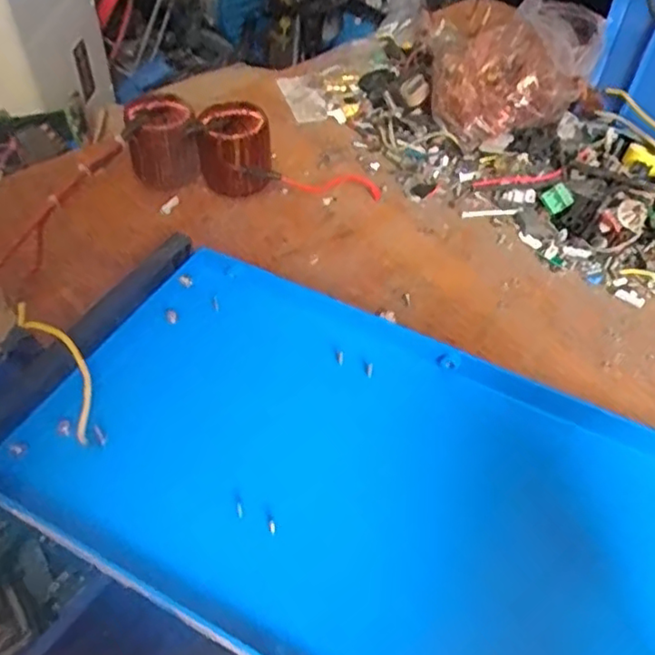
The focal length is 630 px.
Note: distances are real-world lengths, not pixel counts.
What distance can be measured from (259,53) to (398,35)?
3.658 feet

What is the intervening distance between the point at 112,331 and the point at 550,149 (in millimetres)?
445

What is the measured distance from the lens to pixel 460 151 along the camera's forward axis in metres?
0.630

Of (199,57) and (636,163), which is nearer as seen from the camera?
(636,163)

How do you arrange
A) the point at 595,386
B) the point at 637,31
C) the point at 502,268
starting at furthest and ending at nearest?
the point at 637,31 → the point at 502,268 → the point at 595,386

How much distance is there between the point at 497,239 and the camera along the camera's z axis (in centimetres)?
56.4

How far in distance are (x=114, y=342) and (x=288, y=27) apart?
1.387 metres

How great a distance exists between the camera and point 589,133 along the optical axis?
608 mm

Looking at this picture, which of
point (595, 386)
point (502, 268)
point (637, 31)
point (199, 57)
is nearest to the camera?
point (595, 386)

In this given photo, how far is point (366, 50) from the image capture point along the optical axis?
79.7cm

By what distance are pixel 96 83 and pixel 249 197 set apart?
1213mm

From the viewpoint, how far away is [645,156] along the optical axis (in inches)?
23.18

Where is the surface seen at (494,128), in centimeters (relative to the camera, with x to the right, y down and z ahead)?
(16.5, -19.6, 61.7)

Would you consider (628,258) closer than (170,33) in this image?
Yes

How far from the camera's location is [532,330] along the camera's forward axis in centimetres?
49.5

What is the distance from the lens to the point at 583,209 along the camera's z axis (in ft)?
1.873

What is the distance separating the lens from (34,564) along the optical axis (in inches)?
34.33

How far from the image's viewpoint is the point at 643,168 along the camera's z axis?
0.584 meters

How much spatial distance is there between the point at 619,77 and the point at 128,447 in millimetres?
571

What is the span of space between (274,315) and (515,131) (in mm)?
346

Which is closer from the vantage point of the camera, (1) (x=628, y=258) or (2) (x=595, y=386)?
(2) (x=595, y=386)

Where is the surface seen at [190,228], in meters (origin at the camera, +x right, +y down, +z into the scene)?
(-0.127, -0.092, 0.579)

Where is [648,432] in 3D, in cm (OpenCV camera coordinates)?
(18.3, 6.0, 35.7)
